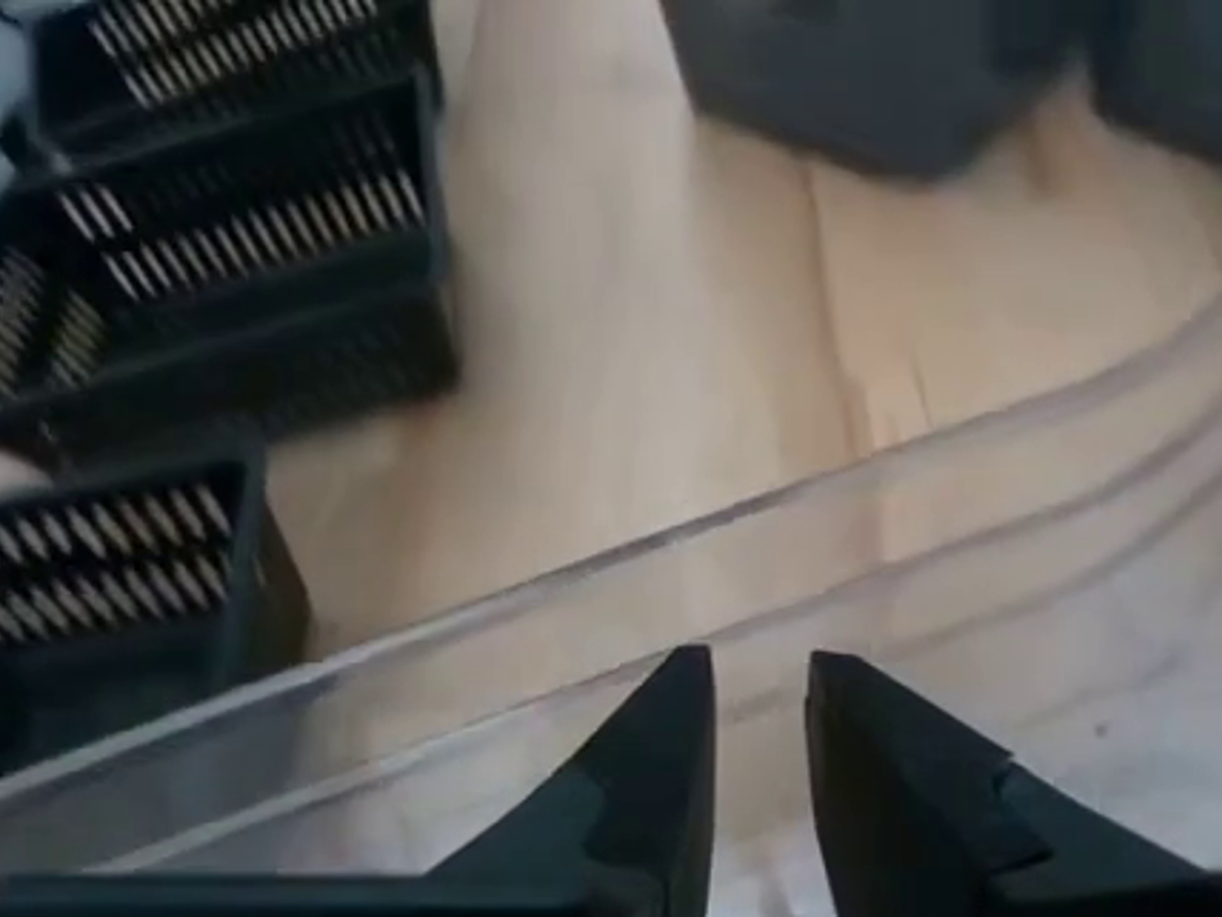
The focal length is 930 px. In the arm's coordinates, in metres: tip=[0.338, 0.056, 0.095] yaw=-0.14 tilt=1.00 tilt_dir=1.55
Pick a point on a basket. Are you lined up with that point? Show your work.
Basket: pixel (12, 627)
Going straight down, the gripper lands at: (822, 901)
Offset right in the picture: about -0.224 m
Offset up in the picture: about 0.080 m
Picture right, in the arm's axes = (cos(yaw), sin(yaw)) = (cos(-0.14), sin(-0.14)) = (0.990, -0.140)
Picture up, in the arm's axes = (-sin(yaw), cos(yaw)) = (0.140, 0.990)
Move = offset right * picture right + offset up * picture up = -0.224 * (0.990, -0.140) + 0.080 * (0.140, 0.990) = (-0.211, 0.111) m
Goal = tip + move = (0.338, 0.056) + (-0.211, 0.111) = (0.127, 0.167) m
Length of the move = sqrt((-0.211)^2 + 0.111^2) = 0.238 m
Lined up (within 0.02 m)? 0.238 >= 0.02, so no
